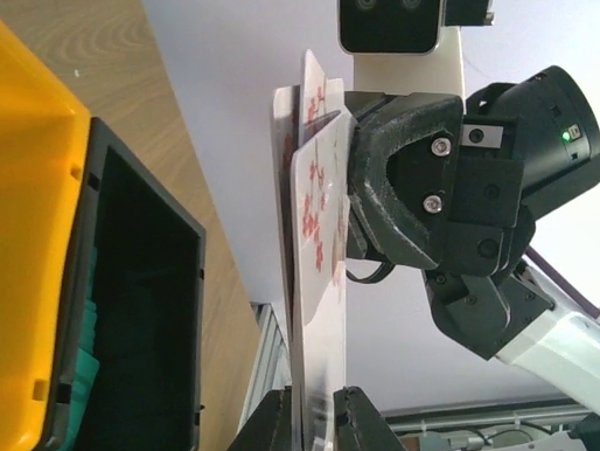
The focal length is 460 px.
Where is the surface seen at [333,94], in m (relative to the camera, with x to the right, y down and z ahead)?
(0.008, -0.030, 0.106)

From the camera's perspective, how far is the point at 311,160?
7.9 centimetres

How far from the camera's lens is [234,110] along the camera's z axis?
1.786 ft

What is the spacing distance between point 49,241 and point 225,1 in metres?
0.394

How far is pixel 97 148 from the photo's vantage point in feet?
0.683

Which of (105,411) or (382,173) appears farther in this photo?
(105,411)

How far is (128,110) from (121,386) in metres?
0.238

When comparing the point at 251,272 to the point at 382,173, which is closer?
the point at 382,173

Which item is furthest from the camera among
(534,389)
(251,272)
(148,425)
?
(534,389)

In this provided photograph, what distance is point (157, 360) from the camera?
0.891 ft

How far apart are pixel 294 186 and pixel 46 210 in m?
0.147

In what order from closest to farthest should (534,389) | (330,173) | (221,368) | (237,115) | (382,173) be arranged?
(330,173)
(382,173)
(221,368)
(237,115)
(534,389)

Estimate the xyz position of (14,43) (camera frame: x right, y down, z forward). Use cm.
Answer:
(-10.5, -6.6, 17.3)

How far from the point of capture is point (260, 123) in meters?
0.551

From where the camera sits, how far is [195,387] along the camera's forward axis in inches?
10.30

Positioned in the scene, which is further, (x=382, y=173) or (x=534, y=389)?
(x=534, y=389)

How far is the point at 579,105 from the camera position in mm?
232

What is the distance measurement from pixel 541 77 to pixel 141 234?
0.250 m

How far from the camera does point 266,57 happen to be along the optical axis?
513 millimetres

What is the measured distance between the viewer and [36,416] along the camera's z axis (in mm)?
150

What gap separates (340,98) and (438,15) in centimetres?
9.5

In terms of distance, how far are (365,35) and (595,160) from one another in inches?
5.88

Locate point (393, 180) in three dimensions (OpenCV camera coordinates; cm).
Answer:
(3.5, -1.7, 17.1)
